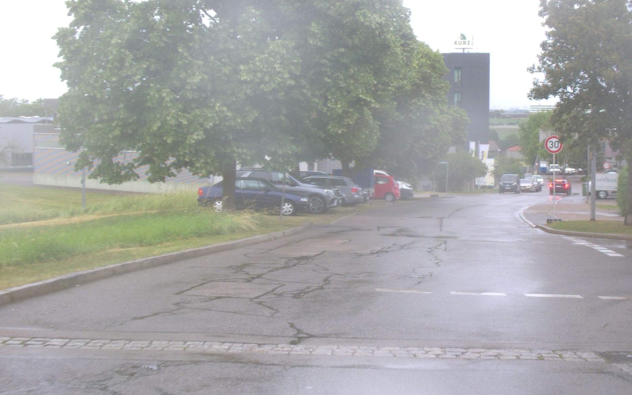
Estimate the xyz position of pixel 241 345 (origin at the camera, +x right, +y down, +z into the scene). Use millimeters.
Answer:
(-660, 1295, 10185)

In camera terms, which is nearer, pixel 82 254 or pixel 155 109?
pixel 82 254

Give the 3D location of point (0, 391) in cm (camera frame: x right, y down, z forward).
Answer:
(-218, 134, 798)

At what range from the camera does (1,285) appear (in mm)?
13441

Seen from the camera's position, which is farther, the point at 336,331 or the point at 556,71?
the point at 556,71

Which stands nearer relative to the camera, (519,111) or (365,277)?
(365,277)

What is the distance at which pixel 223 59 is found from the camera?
1160 inches

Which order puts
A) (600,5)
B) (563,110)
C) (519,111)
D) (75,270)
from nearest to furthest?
(75,270)
(600,5)
(563,110)
(519,111)

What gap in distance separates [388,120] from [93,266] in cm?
3657

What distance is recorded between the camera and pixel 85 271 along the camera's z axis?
620 inches

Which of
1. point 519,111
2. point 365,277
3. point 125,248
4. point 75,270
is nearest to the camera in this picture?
point 75,270

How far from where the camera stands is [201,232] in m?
23.6

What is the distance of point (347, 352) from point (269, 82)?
68.1 feet

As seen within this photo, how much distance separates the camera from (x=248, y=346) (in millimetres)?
10353

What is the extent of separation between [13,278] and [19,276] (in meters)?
0.25

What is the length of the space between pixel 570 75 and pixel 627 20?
2.12m

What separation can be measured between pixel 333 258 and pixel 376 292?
4.68 meters

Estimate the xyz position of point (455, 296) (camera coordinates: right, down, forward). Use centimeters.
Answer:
(180, 127, 1492)

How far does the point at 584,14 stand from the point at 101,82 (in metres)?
13.3

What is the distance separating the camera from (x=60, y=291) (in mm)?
13900

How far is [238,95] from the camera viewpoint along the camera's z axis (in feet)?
95.8

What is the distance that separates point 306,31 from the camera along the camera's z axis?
31.9 m

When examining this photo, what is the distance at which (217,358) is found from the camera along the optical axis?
9.48m
